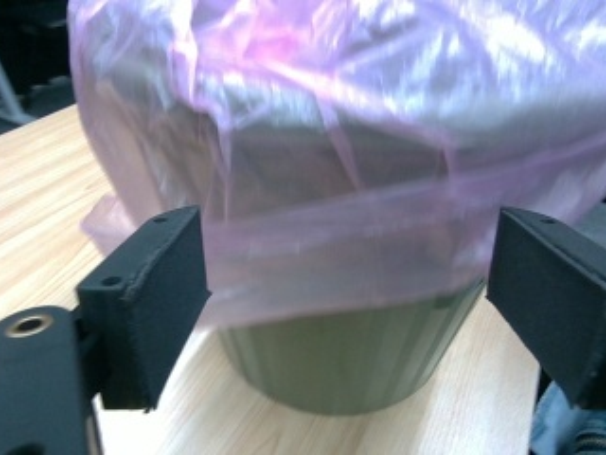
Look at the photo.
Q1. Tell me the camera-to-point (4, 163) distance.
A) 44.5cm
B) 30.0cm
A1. A)

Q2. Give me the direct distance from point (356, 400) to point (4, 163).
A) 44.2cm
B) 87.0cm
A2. A)

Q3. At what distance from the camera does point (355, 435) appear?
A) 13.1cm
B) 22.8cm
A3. B)

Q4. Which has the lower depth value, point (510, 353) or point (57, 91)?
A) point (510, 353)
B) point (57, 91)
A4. A)

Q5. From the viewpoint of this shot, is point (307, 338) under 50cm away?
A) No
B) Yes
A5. B)

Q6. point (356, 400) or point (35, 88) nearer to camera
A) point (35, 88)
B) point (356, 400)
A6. B)

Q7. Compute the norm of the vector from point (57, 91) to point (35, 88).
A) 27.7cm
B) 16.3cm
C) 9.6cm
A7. C)

